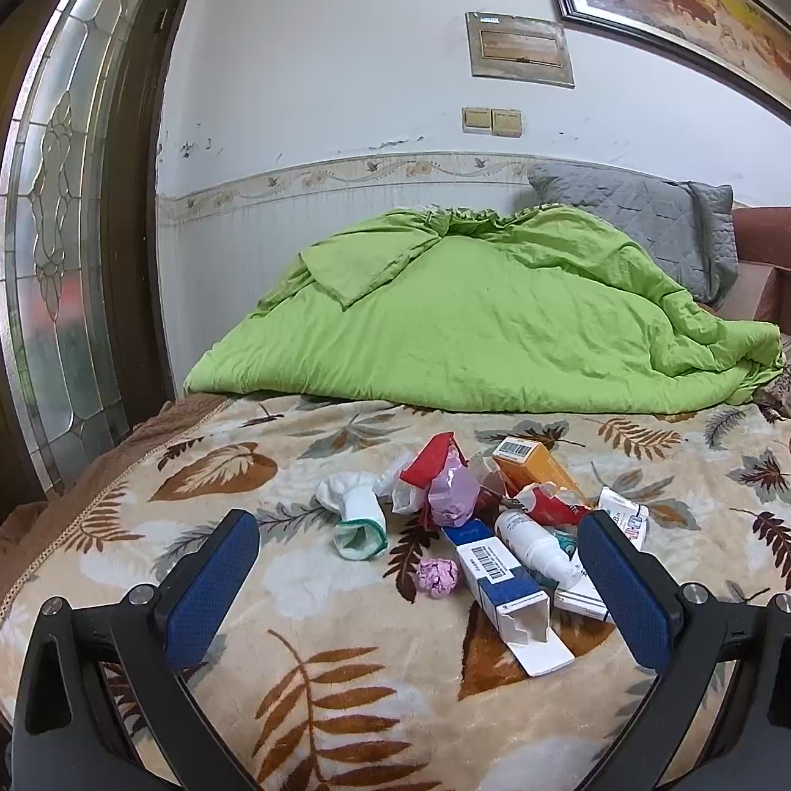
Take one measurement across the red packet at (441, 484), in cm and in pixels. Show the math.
Real size ≈ 6.8 cm
Edges: (423, 448), (461, 524)
Size in pixels = √((461 − 423)² + (524 − 448)²) = 85 px
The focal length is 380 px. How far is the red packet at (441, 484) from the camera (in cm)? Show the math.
Depth = focal length × real size ÷ size in pixels = 380 × 6.8 ÷ 85 = 30.4 cm
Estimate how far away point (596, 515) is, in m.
0.10
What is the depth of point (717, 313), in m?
0.85
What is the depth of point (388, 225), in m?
0.79
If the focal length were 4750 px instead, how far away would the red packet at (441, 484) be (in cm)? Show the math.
Depth = focal length × real size ÷ size in pixels = 4750 × 6.8 ÷ 85 = 380.0 cm
